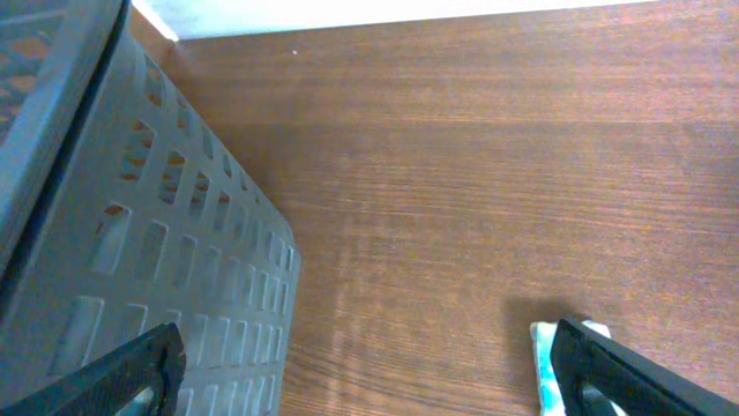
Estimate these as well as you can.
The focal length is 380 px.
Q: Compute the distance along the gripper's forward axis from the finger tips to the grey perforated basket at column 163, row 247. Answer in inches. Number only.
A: 2.8
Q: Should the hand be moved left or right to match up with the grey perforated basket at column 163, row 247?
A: left
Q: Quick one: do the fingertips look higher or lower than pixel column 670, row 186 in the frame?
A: lower
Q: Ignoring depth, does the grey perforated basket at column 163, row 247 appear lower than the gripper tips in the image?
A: no
